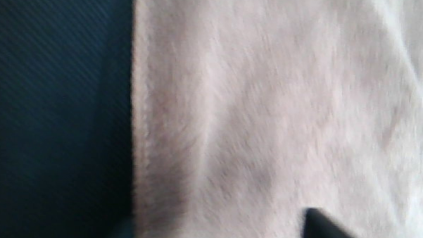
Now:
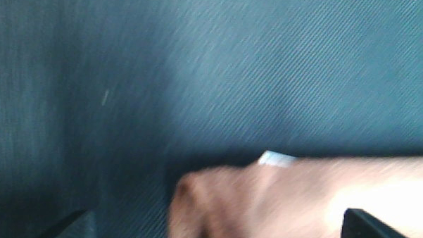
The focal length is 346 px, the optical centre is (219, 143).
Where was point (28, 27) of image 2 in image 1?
out of view
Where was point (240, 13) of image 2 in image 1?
out of view
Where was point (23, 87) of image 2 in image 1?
out of view
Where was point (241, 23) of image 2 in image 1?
out of view
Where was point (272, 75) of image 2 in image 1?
out of view
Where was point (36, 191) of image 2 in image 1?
out of view
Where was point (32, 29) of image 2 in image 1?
out of view
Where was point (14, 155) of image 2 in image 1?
out of view
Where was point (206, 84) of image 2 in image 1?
out of view
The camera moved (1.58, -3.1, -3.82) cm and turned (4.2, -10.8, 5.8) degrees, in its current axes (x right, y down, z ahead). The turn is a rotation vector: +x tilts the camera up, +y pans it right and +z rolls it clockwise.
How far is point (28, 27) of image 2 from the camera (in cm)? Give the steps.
Same point in image 1: out of view, so can't triangulate
Estimated depth ≈ 13.0 cm
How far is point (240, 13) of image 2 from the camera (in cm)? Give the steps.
Same point in image 1: out of view, so can't triangulate
Estimated depth ≈ 16.1 cm
